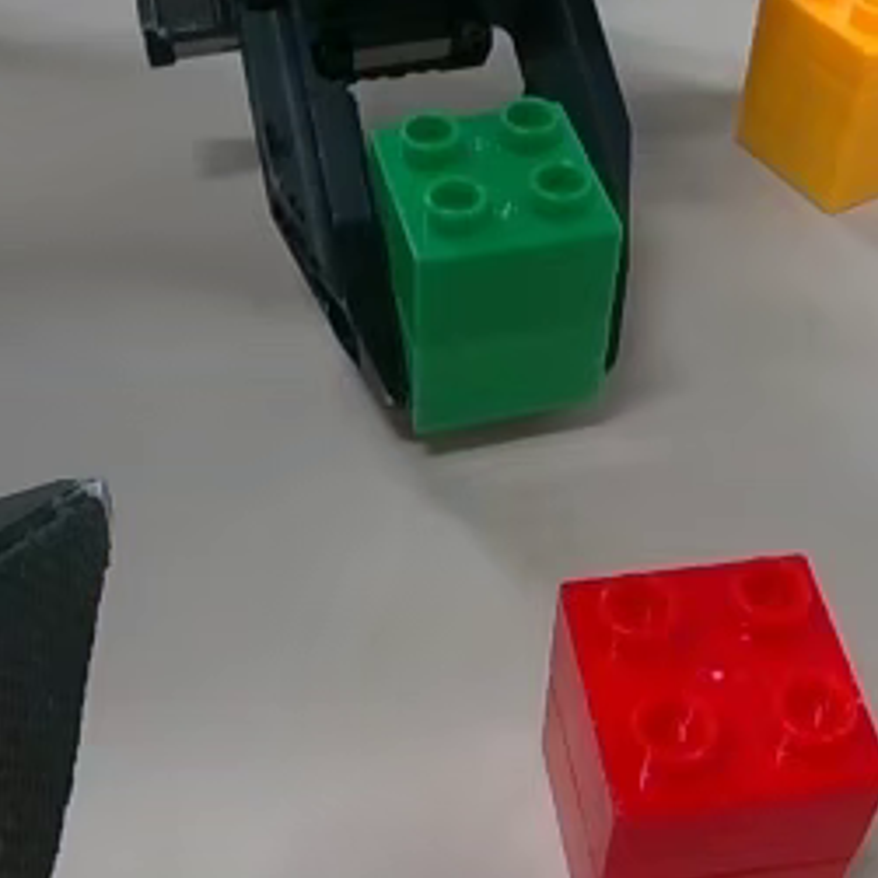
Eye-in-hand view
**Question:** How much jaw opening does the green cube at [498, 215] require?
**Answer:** The breadth of the green cube at [498, 215] is about 3.2 centimetres.

